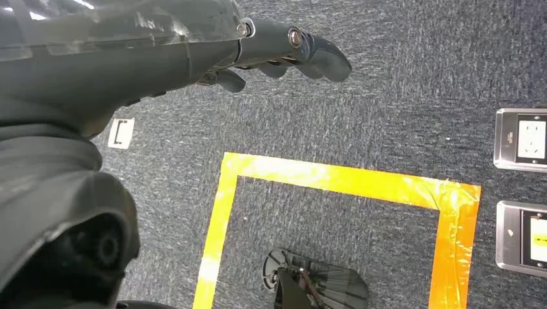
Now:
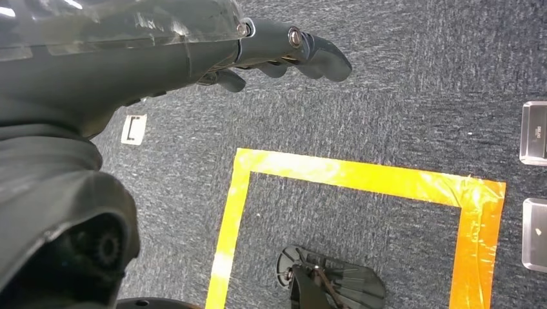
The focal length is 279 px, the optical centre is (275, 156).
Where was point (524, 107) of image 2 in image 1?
[497, 113]
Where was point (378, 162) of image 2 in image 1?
[362, 166]
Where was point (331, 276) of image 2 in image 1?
[316, 278]
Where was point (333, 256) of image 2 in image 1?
[318, 259]
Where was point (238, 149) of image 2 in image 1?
[226, 153]
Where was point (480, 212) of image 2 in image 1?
[457, 215]
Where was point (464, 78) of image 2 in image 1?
[442, 85]
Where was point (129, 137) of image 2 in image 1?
[116, 141]
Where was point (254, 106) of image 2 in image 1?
[241, 111]
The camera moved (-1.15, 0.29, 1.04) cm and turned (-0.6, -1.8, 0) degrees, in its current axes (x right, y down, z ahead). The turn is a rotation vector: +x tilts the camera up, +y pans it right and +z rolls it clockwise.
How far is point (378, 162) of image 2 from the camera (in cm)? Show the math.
Match in image 1: (362, 166)
Lens distortion: small
With the camera's turn undone = (362, 166) rotated by (0.6, 1.8, 0) degrees = (372, 163)
Shift in x = 372 - 378 = -6 px, too small to triangulate
Estimated depth ≈ 59.0 cm
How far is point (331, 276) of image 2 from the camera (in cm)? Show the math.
Match in image 1: (316, 278)
Lens distortion: small
With the camera's turn undone = (316, 278) rotated by (0.6, 1.8, 0) degrees = (325, 275)
Shift in x = 325 - 331 = -6 px, too small to triangulate
Estimated depth ≈ 57.5 cm
